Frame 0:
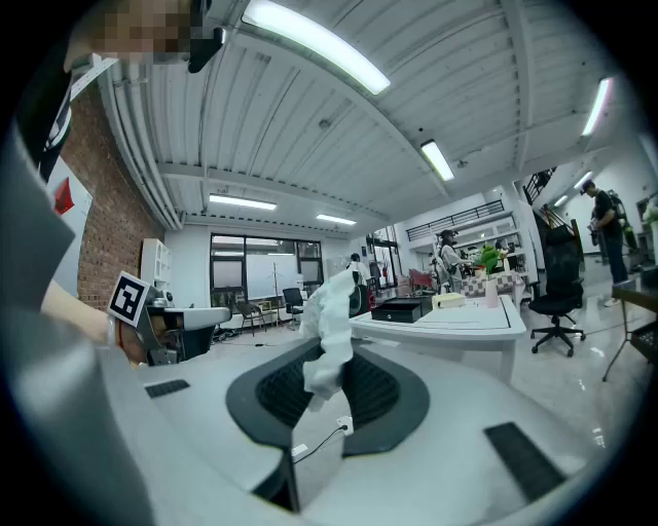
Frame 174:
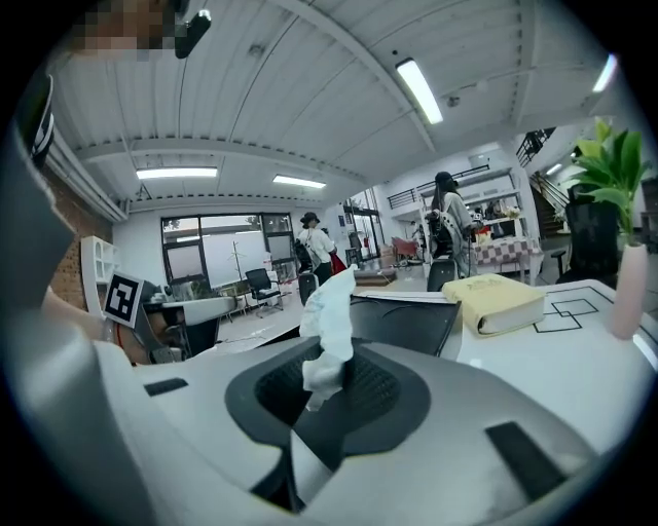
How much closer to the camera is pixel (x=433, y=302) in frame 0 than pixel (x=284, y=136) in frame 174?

1.09 meters

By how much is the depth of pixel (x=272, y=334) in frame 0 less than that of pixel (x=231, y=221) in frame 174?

0.52 meters

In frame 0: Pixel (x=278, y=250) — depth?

approx. 4.82 meters

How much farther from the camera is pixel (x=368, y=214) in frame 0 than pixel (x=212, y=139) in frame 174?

2.64 meters

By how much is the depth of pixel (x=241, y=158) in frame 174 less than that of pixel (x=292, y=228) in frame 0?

2.65 meters

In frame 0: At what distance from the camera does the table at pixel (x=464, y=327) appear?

approx. 0.43 meters

